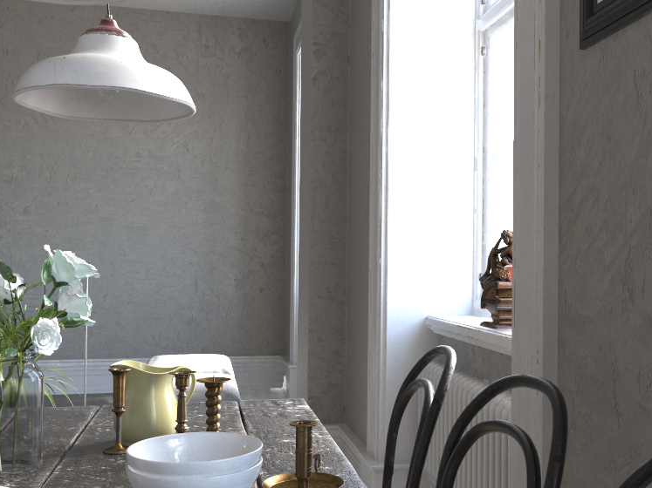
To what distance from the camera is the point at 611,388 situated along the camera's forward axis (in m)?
1.35

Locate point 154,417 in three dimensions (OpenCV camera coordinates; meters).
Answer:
(-0.35, 0.36, 1.64)

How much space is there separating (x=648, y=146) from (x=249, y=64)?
19.9 feet

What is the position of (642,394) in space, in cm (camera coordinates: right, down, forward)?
(53, 25, 125)

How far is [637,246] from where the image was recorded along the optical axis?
4.19 feet

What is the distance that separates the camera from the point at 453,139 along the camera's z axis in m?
3.17

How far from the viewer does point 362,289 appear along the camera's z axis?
3.61 metres

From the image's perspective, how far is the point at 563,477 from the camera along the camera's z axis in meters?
1.54

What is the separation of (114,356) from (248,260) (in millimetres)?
1379

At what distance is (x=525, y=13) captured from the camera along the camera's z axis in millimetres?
1701

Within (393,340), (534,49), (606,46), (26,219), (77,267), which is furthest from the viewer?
(26,219)

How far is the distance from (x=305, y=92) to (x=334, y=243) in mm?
876

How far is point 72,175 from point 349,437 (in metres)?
4.10

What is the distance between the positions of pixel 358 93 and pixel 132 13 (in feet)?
12.4

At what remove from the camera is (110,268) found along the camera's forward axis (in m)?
6.80

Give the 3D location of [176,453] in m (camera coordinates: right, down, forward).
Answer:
(-0.21, 0.30, 1.14)

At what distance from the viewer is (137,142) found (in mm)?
6854

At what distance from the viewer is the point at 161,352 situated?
6.84 m

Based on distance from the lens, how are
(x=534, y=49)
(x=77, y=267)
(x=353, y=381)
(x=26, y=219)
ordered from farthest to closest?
(x=26, y=219) → (x=353, y=381) → (x=534, y=49) → (x=77, y=267)

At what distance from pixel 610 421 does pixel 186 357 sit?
4.20 metres

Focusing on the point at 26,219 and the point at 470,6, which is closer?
the point at 470,6

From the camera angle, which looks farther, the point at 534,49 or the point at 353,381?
the point at 353,381

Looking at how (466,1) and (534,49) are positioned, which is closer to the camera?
(534,49)
